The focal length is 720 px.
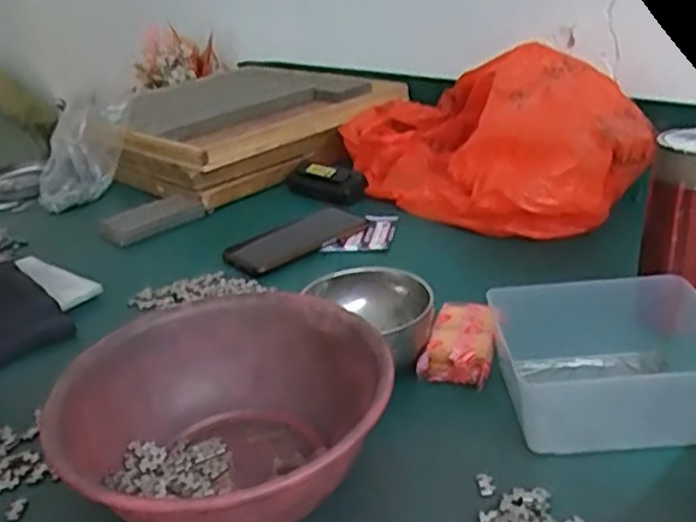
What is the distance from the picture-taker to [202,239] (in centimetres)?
89.3

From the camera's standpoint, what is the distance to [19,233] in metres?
0.913

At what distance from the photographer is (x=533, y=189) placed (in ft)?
2.400

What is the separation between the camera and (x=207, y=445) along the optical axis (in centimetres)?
51.6

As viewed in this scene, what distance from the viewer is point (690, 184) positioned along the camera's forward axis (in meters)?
0.549

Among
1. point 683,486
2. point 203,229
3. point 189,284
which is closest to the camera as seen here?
point 683,486

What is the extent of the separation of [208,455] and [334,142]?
0.631m

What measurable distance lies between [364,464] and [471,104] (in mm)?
638

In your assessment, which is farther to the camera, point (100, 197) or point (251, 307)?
point (100, 197)

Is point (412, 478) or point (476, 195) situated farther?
point (476, 195)

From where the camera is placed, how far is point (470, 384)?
0.558 meters

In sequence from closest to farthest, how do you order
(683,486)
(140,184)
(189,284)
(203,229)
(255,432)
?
1. (683,486)
2. (255,432)
3. (189,284)
4. (203,229)
5. (140,184)

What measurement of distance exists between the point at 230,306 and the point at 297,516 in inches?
7.31

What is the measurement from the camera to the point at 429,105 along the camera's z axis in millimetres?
1082

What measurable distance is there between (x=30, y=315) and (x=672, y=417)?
0.565 metres

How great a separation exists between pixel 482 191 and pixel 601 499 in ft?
1.247

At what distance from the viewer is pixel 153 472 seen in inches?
19.69

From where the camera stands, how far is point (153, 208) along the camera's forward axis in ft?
2.943

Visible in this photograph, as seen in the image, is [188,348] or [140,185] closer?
[188,348]

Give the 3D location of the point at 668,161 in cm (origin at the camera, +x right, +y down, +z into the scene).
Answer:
(24.4, -7.5, 55.2)

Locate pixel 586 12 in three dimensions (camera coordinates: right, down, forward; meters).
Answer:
(0.295, -0.308, 0.899)

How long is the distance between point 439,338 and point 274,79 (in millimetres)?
753

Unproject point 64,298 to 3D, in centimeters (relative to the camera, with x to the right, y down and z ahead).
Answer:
(-29.2, 3.9, 74.4)
